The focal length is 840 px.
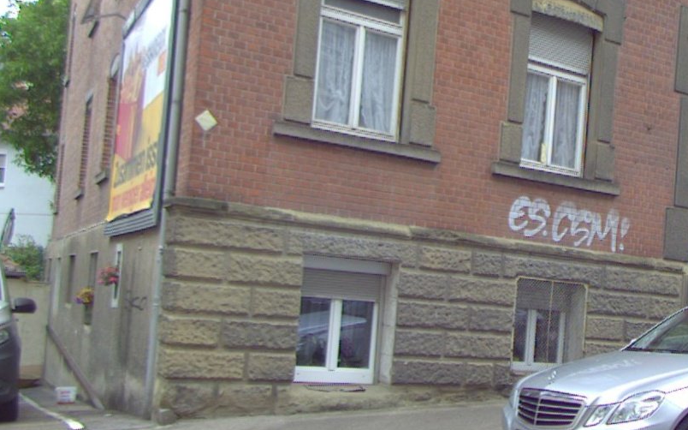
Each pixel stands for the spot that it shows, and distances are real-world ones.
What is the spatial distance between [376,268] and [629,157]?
3713mm

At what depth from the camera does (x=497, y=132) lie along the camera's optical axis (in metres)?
9.75

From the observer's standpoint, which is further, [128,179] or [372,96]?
[128,179]

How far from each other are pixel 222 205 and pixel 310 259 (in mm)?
1142

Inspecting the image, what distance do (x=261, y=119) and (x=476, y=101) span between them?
253cm

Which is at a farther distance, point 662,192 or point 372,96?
point 662,192

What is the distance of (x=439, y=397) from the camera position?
9174mm

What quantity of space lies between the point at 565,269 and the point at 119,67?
6.83 metres

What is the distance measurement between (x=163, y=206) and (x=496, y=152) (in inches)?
148

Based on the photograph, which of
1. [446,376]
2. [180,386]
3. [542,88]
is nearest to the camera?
[180,386]

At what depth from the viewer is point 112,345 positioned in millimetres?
10981

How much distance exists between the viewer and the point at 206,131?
8530mm

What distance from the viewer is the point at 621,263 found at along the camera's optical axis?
409 inches

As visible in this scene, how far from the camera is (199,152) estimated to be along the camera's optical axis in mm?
8498

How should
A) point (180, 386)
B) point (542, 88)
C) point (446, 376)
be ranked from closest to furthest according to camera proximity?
point (180, 386) < point (446, 376) < point (542, 88)

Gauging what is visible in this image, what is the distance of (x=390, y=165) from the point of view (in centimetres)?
927

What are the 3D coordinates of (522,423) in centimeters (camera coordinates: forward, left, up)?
(605, -132, -148)

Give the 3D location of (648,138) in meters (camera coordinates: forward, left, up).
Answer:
(10.67, -3.97, 0.98)

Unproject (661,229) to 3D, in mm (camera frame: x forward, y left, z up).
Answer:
(10677, -4191, -158)

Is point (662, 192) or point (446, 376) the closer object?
point (446, 376)

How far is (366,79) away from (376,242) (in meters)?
1.82

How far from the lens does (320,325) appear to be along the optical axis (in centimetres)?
952

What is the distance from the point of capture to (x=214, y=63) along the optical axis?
8.57 m
